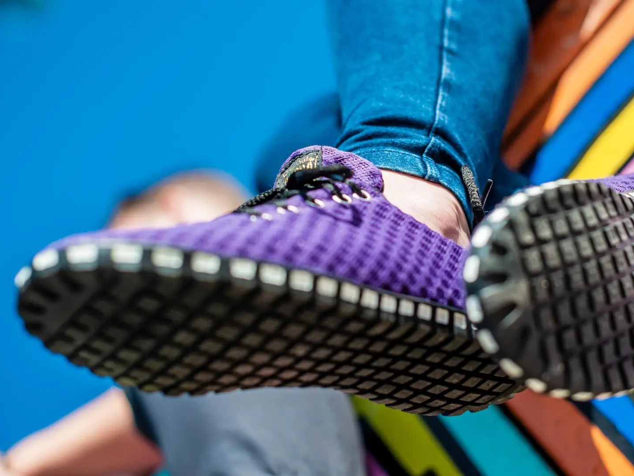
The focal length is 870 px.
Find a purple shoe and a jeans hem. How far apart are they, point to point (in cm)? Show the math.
Purple shoe: at (272, 298), depth ≈ 39.3 cm
Jeans hem: at (421, 172), depth ≈ 51.1 cm
Difference across the image ≈ 10.0 cm
Depth difference = 51.1 − 39.3 = 11.8 cm
Distance = √(difference across the image² + depth difference²) = √(10.0² + 11.8²) = 15.5 cm
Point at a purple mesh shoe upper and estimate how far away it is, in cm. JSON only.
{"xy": [326, 236], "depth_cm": 41.6}
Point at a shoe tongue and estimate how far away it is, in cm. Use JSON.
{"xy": [331, 158], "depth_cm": 47.7}
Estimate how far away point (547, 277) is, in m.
0.395
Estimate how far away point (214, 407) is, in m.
0.716
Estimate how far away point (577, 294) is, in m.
0.401
